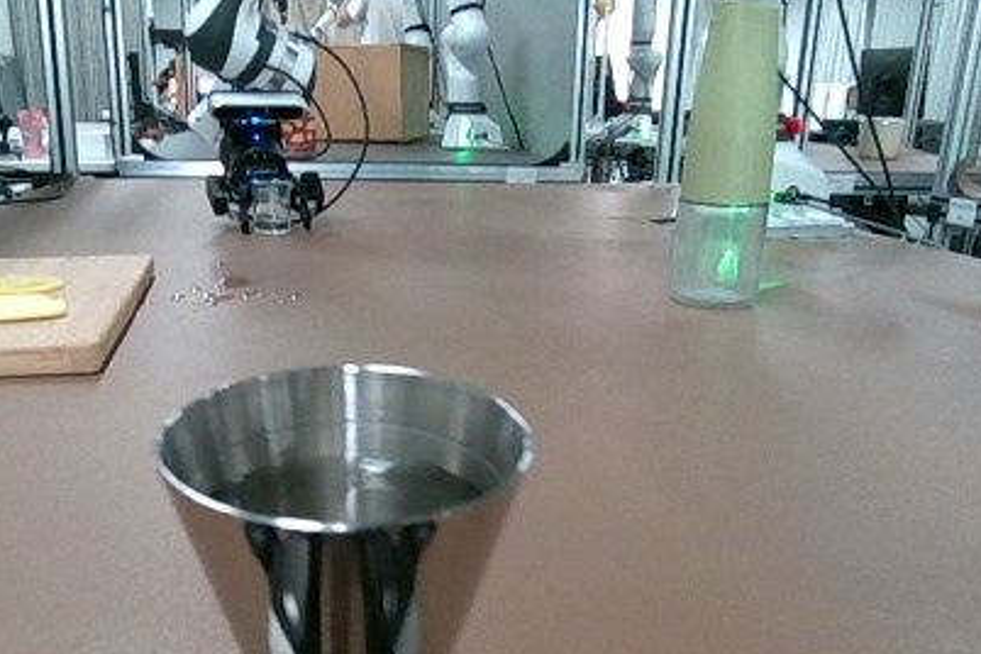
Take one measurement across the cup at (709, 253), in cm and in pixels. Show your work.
Real size ≈ 6.6 cm
Endpoints: (675, 253), (760, 255)
Size in the image = √((760 − 675)² + (255 − 253)²) = 85 px
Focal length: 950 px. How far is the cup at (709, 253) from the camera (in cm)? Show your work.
Depth = focal length × real size ÷ size in the image = 950 × 6.6 ÷ 85 = 73.8 cm
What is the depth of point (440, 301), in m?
0.76
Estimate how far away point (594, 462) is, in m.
0.43
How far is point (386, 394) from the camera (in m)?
0.15
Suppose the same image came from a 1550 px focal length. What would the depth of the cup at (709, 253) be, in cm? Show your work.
Depth = focal length × real size ÷ size in the image = 1550 × 6.6 ÷ 85 = 120.4 cm
